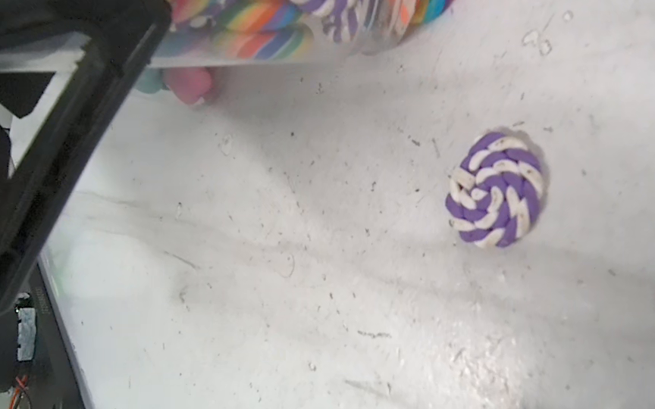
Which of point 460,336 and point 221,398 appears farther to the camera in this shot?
point 221,398

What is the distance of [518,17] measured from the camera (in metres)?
0.12

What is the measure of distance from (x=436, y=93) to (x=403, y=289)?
52 millimetres

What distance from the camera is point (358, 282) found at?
0.516 feet

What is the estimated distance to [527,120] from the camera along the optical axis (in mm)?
116

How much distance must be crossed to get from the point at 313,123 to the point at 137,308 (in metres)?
0.16

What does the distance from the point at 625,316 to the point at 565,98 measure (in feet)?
0.15

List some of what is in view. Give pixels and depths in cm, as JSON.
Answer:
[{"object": "purple-and-white swirl disc", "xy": [498, 188], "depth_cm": 11.6}]

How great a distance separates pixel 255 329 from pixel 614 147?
5.63 inches

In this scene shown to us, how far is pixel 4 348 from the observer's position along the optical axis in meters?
0.38

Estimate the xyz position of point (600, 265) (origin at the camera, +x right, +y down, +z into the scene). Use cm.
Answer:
(5.8, 1.2, 10.0)

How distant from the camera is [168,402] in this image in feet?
0.82

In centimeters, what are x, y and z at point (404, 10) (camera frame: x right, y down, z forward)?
(2.1, -4.7, 13.2)

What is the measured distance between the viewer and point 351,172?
16.4 centimetres

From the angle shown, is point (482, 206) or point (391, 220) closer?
point (482, 206)

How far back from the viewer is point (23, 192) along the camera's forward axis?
0.12 metres

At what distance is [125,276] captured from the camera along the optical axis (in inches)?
12.06

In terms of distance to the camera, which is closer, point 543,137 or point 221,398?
point 543,137
